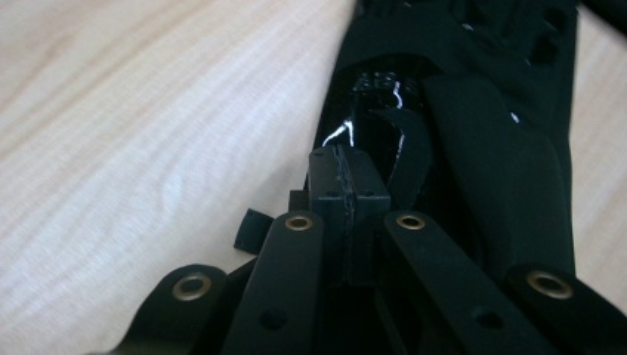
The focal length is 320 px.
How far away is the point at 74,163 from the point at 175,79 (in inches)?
1.87

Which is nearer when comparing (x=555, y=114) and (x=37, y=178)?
(x=37, y=178)

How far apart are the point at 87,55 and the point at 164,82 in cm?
3.3

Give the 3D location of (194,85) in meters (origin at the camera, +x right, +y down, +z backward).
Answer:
(-0.047, -0.037, -0.127)

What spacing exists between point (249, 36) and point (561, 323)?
5.42 inches

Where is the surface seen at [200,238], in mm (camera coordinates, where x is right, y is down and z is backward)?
(-39, 21, -110)

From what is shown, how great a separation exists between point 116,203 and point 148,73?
53 millimetres

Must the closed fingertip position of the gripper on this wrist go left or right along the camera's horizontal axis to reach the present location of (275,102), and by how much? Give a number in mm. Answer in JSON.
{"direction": "left", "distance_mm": 25}

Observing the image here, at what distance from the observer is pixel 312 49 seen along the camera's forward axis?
0.452 feet

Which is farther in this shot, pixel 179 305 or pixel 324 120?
pixel 324 120

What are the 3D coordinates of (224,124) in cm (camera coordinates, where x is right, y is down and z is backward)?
(-3.4, -2.0, -12.3)

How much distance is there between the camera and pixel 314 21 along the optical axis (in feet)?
0.468

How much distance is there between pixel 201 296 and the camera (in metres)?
0.057

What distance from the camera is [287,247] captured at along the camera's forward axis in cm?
6.7

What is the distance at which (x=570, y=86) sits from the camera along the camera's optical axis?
0.460 feet

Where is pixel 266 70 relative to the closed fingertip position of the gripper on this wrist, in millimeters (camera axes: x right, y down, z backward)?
(-29, -46, -21)

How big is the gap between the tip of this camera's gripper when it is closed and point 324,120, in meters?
0.025

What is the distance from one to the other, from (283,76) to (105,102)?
6.9cm

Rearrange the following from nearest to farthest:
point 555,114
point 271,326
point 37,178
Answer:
point 271,326, point 37,178, point 555,114

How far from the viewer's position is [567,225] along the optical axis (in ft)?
0.386

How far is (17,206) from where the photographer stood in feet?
0.350

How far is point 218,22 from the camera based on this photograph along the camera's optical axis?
0.451 ft

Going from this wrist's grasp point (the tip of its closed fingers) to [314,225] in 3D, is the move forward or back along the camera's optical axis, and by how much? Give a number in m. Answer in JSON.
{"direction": "back", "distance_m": 0.036}

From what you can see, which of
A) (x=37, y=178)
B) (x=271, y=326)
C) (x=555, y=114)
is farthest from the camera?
(x=555, y=114)

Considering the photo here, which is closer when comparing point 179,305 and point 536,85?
point 179,305

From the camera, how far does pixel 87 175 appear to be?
112 millimetres
